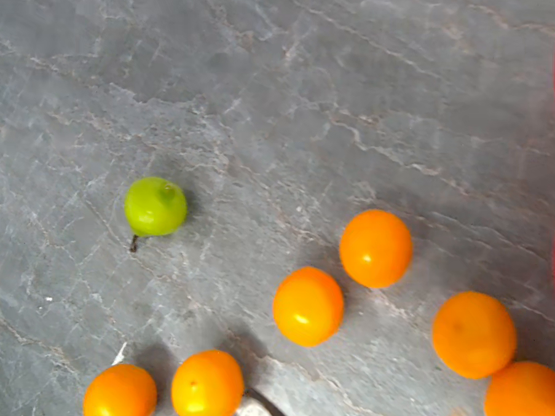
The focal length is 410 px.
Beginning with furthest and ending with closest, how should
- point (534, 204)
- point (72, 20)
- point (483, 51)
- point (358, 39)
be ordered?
point (72, 20), point (358, 39), point (483, 51), point (534, 204)

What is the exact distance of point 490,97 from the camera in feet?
0.61

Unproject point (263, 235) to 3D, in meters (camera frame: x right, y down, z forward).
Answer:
(-0.006, 0.014, 0.220)

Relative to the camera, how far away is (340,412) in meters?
0.19

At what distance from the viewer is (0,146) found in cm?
30.4

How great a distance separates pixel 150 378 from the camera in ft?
0.72

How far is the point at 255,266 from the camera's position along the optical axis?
21.9cm

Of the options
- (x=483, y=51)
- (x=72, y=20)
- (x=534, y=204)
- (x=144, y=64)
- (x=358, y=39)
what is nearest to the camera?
(x=534, y=204)

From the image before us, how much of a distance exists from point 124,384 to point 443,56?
216 millimetres

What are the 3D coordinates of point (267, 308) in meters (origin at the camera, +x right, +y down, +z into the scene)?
(-0.004, 0.048, 0.213)

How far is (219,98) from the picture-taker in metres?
0.24

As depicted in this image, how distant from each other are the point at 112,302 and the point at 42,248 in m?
0.06

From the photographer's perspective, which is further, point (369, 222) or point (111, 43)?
point (111, 43)

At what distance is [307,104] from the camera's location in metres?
0.22

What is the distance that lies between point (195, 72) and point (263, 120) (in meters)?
0.05

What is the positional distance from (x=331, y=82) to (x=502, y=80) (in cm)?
8.4

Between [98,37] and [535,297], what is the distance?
286 millimetres

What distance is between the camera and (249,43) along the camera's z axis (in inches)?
9.59

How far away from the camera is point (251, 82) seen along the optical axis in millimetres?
239

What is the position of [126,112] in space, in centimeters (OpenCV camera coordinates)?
(-8.7, -5.1, 26.9)

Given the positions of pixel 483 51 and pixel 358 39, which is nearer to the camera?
pixel 483 51

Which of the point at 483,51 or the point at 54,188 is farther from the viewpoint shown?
the point at 54,188

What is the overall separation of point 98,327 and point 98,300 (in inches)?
0.56
